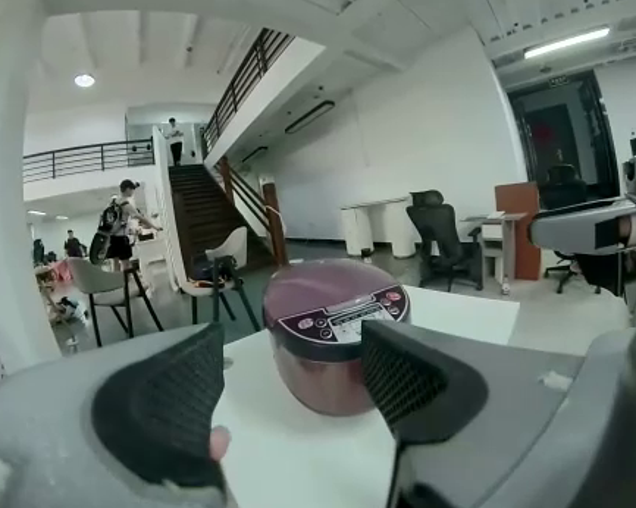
Prompt: cooker visible?
Response: yes

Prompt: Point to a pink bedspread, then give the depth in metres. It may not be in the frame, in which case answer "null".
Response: null

